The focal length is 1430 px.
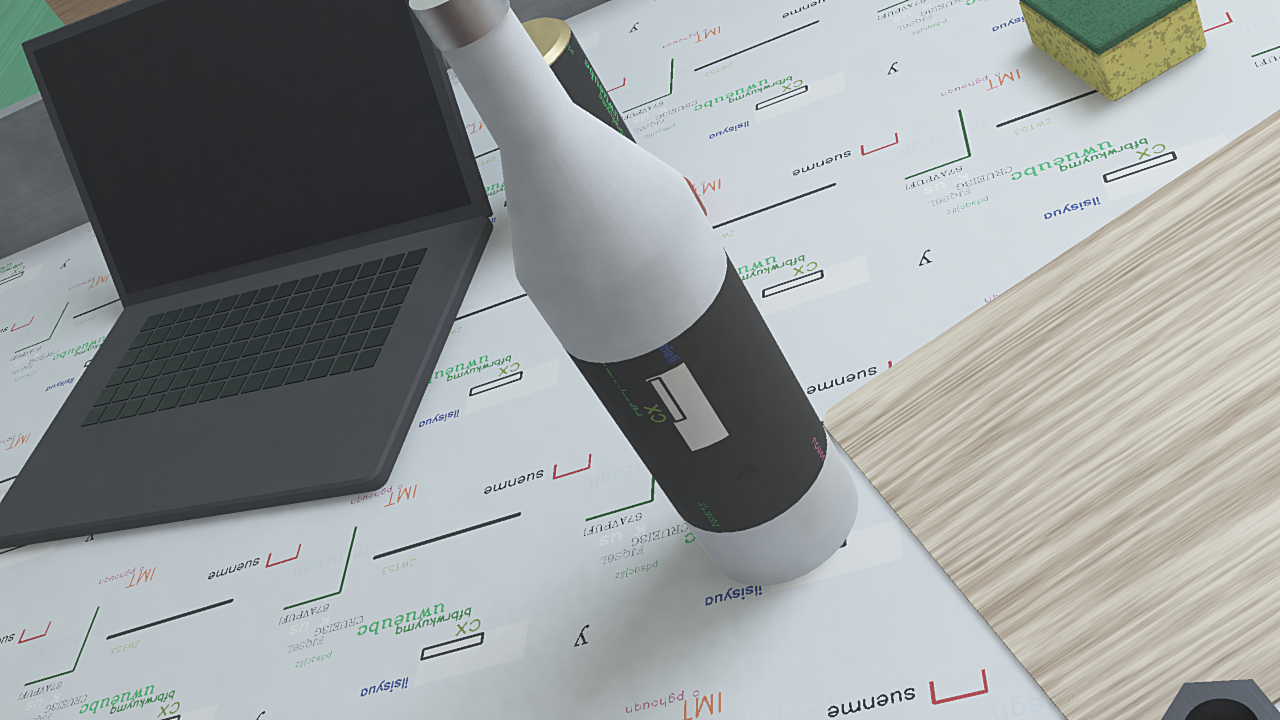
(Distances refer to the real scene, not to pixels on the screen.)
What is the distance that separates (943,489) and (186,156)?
0.659 metres

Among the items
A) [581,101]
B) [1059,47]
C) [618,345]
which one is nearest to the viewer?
[618,345]

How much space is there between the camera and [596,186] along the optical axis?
517 mm

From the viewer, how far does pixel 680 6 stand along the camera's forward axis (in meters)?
1.075

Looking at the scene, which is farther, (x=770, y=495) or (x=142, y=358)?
(x=142, y=358)

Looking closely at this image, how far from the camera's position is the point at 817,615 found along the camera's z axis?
0.616 metres

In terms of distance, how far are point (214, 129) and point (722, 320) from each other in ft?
1.974

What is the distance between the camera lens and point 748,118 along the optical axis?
3.023 feet

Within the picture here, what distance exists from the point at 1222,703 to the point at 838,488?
0.631 ft

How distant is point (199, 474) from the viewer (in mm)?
899

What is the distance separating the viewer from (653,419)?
1.877 feet

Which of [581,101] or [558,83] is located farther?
[581,101]

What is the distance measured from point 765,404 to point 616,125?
37.4 cm

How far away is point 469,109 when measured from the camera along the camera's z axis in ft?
3.660

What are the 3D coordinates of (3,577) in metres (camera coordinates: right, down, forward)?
(-0.421, 0.144, 0.943)

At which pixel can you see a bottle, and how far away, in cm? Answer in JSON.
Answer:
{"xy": [651, 311], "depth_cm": 53.6}

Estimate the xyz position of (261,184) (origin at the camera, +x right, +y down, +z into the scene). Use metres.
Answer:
(-0.273, -0.127, 1.028)

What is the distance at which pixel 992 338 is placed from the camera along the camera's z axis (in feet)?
2.235
